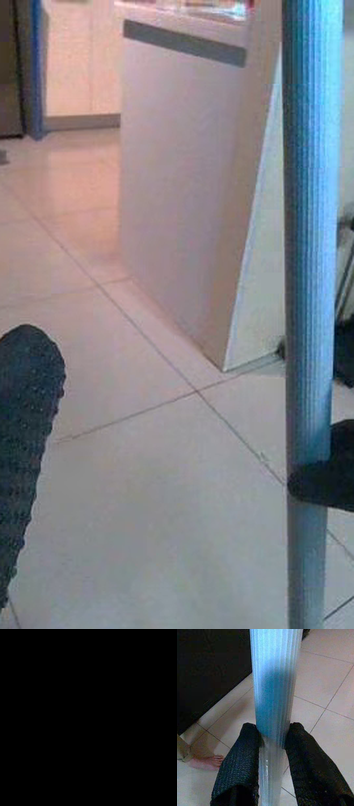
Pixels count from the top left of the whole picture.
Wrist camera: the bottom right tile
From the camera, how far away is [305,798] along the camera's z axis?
0.062 metres

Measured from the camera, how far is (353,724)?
0.791 m

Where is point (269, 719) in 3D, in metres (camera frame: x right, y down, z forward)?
(0.002, 0.001, 0.079)

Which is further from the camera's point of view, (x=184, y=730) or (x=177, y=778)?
(x=184, y=730)

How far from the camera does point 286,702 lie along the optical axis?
74 millimetres

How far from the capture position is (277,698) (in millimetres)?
71

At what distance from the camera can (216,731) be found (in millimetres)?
881

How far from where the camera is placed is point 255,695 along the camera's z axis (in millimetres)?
76

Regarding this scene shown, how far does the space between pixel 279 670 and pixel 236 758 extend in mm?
43

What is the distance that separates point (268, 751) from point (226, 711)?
904mm

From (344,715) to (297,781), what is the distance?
0.871 metres

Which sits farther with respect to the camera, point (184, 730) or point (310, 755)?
point (184, 730)

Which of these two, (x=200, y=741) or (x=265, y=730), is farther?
(x=200, y=741)

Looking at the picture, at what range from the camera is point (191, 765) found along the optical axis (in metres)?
0.722

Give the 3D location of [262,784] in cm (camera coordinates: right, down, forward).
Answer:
(-0.3, 5.9, 13.1)

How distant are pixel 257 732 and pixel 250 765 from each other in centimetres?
2.9

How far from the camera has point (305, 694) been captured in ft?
3.121

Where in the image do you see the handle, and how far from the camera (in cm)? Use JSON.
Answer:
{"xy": [271, 702], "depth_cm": 7.2}
